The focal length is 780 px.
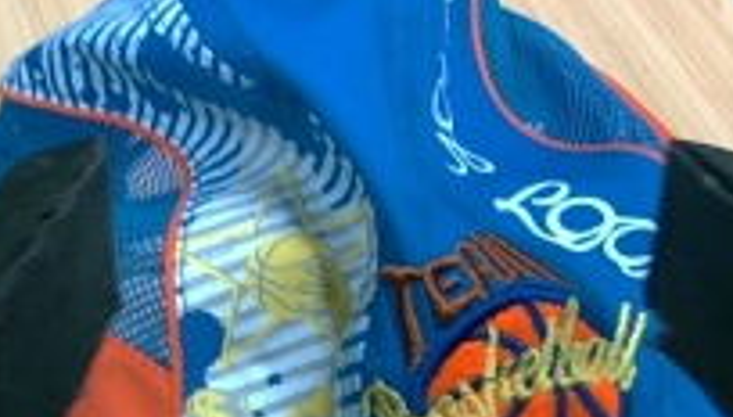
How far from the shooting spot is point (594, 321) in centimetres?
11.9

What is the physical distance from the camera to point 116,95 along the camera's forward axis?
6.08 inches

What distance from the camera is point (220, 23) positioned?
0.127 metres

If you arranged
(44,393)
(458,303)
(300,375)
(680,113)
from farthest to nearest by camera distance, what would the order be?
(680,113), (300,375), (458,303), (44,393)

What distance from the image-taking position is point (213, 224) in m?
0.134

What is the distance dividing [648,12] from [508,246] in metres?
0.427

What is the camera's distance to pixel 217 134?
144 mm

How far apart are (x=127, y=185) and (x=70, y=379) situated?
8.0 centimetres

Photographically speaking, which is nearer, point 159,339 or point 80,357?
point 80,357

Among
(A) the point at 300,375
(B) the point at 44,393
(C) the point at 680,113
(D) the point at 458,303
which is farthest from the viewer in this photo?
(C) the point at 680,113

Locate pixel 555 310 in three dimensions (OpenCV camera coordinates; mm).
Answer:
(26, 14, 115)

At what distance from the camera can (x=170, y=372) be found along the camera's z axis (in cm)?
13.7

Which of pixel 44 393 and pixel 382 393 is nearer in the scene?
pixel 44 393

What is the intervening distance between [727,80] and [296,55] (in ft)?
1.417

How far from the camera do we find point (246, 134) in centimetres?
14.0

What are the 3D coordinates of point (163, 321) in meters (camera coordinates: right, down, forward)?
(-0.035, 0.019, 0.135)

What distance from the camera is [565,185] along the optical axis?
0.151 m

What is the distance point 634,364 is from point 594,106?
0.064 metres

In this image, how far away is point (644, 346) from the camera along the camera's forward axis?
4.93 inches

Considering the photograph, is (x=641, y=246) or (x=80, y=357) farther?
(x=641, y=246)

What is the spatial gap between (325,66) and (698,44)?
0.433m

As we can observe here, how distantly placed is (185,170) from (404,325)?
0.059 m

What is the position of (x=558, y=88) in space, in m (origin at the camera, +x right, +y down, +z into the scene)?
(0.043, -0.027, 0.177)
